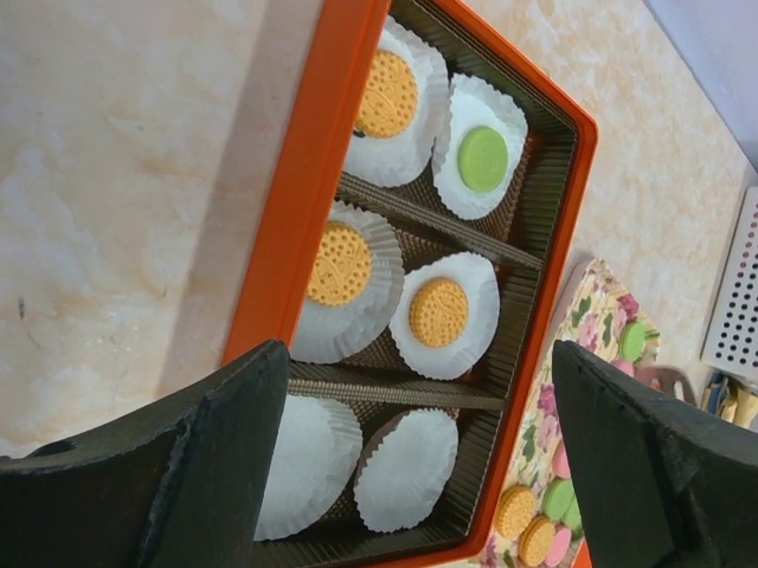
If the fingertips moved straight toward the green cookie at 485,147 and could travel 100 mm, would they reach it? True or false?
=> false
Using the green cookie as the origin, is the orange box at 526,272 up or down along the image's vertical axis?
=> down
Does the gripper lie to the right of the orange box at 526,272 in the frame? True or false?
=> false
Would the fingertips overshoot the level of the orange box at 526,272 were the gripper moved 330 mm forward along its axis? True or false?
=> true
